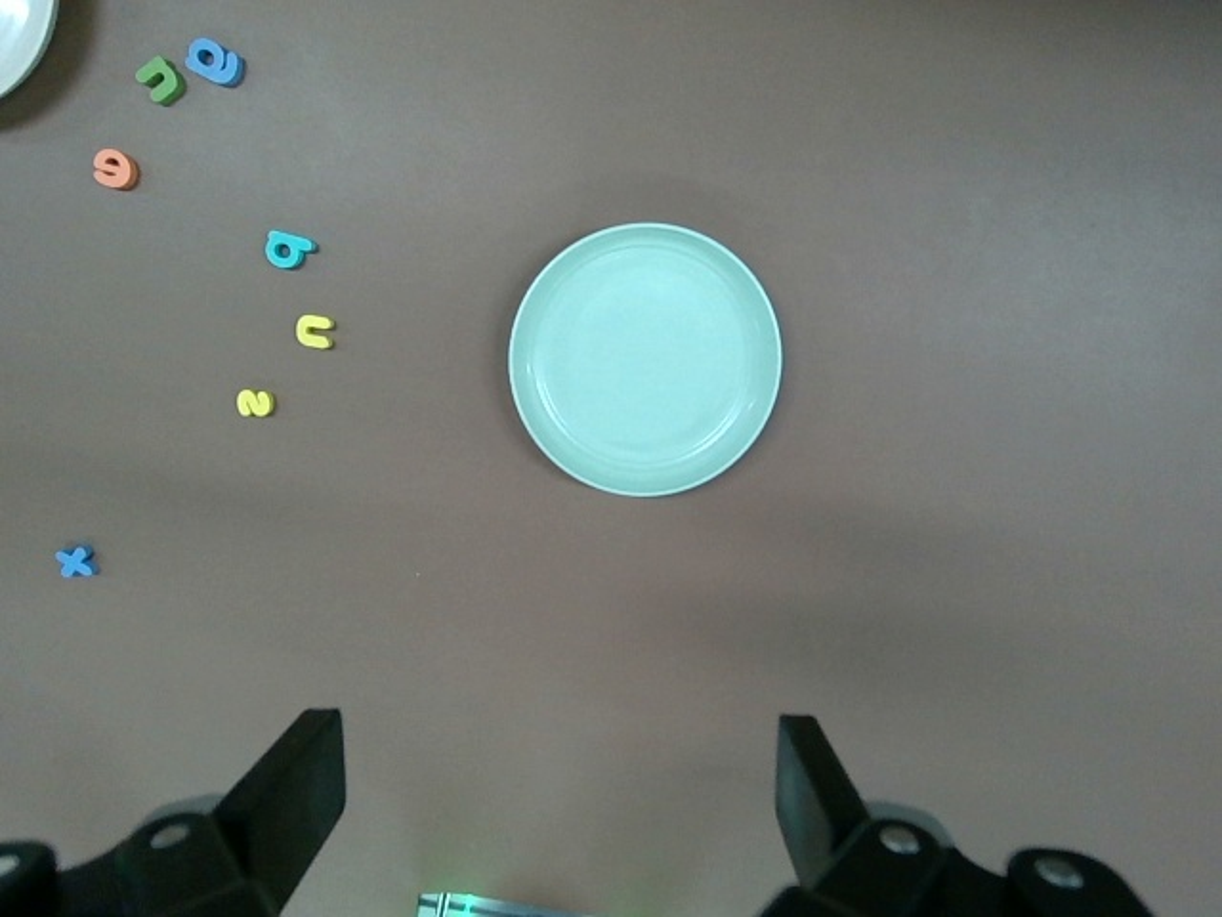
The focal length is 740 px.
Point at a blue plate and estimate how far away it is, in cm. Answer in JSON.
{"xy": [646, 335], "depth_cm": 55.5}
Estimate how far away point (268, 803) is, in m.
0.116
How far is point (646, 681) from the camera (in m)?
0.623
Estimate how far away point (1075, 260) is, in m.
0.549
